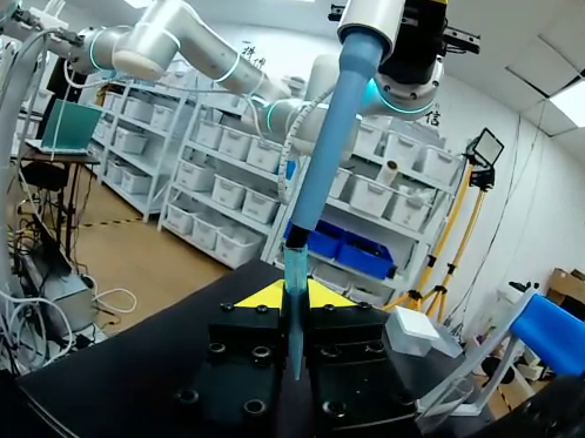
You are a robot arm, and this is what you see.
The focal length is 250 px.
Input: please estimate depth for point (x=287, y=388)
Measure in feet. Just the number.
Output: 1.0
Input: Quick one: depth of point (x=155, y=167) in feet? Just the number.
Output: 8.1
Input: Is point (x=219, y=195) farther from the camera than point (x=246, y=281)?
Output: yes
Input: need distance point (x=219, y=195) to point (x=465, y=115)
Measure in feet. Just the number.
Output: 8.4
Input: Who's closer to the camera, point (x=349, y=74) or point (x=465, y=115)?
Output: point (x=349, y=74)
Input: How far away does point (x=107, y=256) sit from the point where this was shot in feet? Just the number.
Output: 4.8
